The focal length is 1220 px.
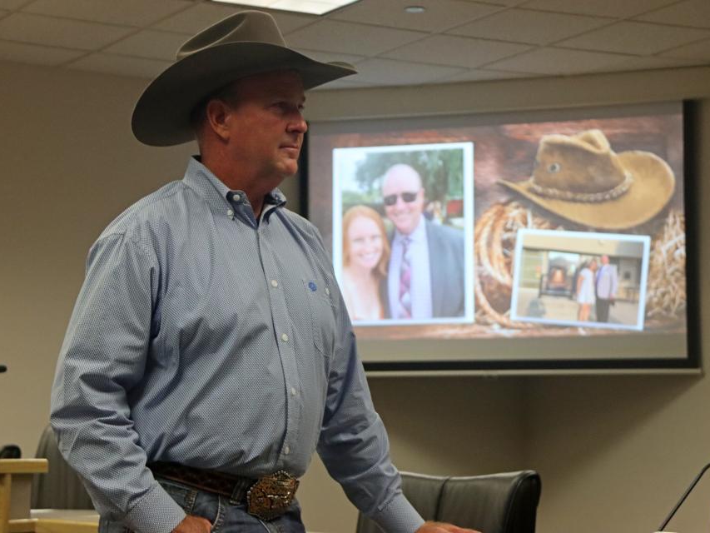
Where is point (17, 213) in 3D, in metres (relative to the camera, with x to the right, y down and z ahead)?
(-1.81, -0.28, 6.50)

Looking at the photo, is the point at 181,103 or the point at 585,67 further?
the point at 585,67

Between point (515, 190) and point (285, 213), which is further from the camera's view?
point (515, 190)

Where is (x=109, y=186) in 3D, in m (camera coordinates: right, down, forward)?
(-1.36, -0.44, 6.74)

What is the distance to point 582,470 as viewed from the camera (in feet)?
23.2

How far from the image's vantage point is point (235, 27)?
1.92 meters

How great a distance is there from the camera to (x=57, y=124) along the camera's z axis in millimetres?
6612

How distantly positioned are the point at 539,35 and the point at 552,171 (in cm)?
103

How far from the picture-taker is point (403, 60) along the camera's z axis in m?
6.46

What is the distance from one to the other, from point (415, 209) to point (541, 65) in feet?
3.51

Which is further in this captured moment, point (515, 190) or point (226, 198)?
point (515, 190)

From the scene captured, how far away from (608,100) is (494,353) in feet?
5.01

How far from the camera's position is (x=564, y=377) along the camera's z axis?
23.8 feet

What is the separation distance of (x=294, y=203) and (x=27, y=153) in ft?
5.16

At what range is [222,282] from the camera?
5.84 ft

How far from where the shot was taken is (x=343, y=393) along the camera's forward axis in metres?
2.03

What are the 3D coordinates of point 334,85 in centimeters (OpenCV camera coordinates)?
(-12, -104, 701)

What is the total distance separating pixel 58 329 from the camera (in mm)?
6600

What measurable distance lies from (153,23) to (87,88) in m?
1.06

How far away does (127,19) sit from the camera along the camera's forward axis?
225 inches

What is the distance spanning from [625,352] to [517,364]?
0.59m
